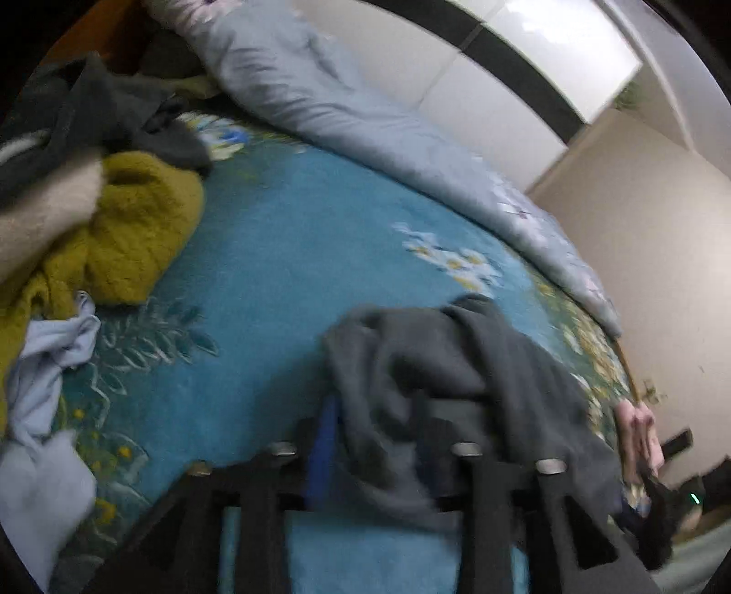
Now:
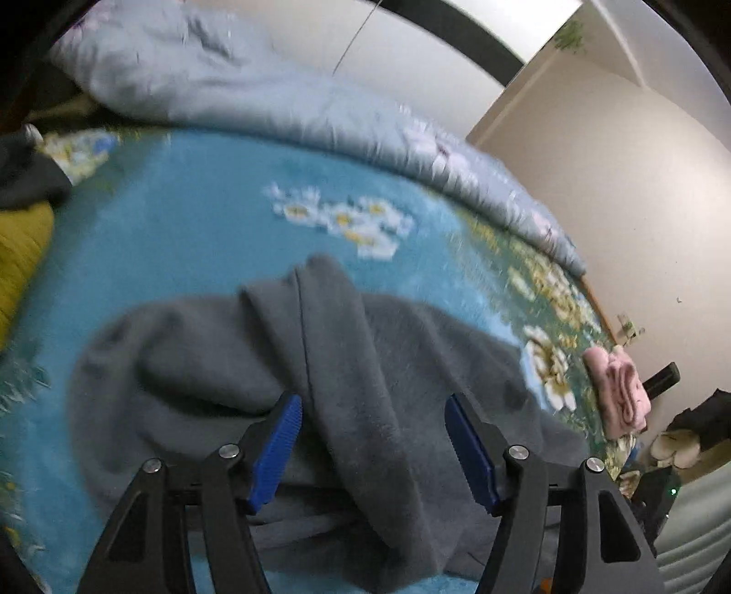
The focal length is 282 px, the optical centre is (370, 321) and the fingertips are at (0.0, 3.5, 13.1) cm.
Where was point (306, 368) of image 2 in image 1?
[501, 372]
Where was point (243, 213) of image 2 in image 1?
[384, 242]
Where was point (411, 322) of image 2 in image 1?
[534, 354]
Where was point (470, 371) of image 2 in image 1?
[560, 390]
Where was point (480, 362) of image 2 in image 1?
[566, 385]
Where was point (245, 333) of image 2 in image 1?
[459, 343]
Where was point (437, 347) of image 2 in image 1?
[548, 370]
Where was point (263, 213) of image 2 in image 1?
[397, 245]
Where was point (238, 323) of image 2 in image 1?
[454, 336]
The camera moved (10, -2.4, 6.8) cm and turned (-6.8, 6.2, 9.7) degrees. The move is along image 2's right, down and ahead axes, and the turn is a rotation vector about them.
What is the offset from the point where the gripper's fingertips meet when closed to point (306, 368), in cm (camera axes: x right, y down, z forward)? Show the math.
Same point in image 1: (501, 372)
Lens distortion: too large to triangulate
Depth by eye ≈ 13.6 cm
Right of the camera = (x - centre x) × depth / focal length = (306 - 370) × 13.6 / 282 = -3.1 cm
Down from the camera = (y - centre y) × depth / focal length = (368 - 321) × 13.6 / 282 = 2.3 cm
Offset = (right, down, depth) - fingertips = (-3.1, 2.3, 13.6) - (0.0, 3.5, 13.1) = (-3.1, -1.2, 0.5) cm
Would closing now pinch that exact spot? maybe
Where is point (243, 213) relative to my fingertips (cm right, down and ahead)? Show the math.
Same point in image 1: (384, 242)
Lens distortion: too large to triangulate
Depth by eye ≈ 27.1 cm
Right of the camera ≈ -13.9 cm
Down from the camera ≈ -11.8 cm
Offset = (right, down, depth) - fingertips = (-13.9, -11.8, 27.1) - (0.0, 3.5, 13.1) = (-13.9, -15.3, 14.0) cm
Would closing now pinch that exact spot? no
